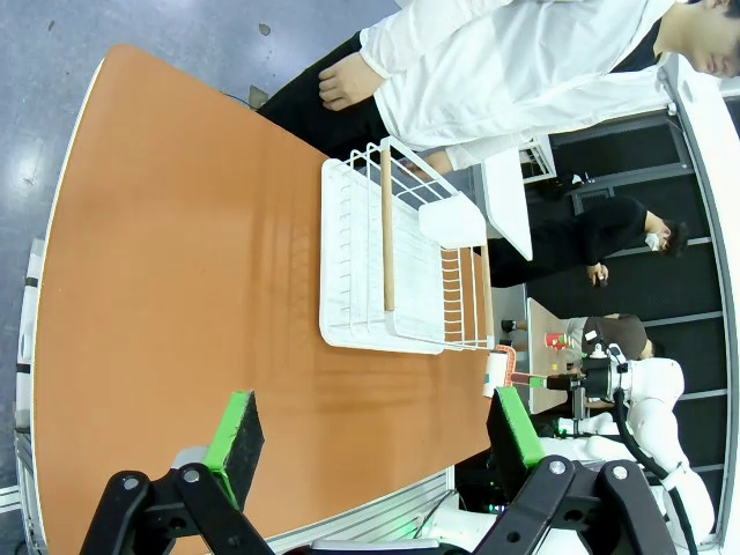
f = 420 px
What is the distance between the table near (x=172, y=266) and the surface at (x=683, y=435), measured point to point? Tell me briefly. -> About 362.5 centimeters.
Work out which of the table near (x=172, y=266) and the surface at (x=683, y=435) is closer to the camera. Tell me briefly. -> the table near (x=172, y=266)
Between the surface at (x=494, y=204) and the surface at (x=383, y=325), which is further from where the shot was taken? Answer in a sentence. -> I'd go with the surface at (x=494, y=204).
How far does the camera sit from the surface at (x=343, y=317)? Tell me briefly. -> Around 67.4 centimeters.
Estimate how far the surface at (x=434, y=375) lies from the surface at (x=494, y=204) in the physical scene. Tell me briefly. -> About 74.7 centimeters apart.
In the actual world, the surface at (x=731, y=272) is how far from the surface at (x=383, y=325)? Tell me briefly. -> 323.2 centimeters or so.
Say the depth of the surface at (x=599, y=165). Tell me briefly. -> Looks like 336.3 centimeters.
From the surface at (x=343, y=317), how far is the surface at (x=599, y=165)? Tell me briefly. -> About 363.2 centimeters.
